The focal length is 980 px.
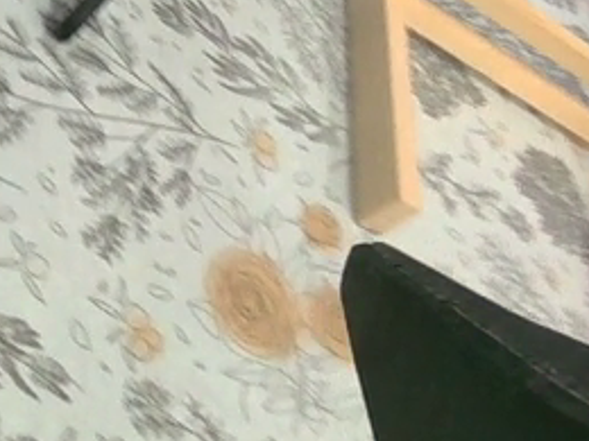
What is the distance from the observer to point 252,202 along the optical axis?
1.187 feet

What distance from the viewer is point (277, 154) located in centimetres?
38.3

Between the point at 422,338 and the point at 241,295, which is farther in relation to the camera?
the point at 241,295

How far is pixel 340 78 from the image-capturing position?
1.438 feet

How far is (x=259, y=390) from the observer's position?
0.325 meters

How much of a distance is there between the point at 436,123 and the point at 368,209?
96mm

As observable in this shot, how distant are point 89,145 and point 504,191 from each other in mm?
235

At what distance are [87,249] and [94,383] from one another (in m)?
0.042

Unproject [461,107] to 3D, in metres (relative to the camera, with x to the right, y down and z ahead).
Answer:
(0.077, -0.056, 0.495)

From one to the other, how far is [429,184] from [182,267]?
0.158 meters

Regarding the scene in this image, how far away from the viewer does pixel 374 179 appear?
0.400 meters

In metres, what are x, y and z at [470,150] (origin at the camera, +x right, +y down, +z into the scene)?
(0.079, -0.034, 0.484)

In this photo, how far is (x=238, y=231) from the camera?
0.349 m

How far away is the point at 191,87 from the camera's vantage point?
36.7 cm

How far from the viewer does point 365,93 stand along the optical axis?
1.399 feet

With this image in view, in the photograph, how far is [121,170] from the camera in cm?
32.3

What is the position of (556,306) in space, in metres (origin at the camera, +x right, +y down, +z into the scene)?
(0.112, 0.037, 0.472)

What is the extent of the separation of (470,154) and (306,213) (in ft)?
0.421

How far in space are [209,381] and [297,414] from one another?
3.6cm
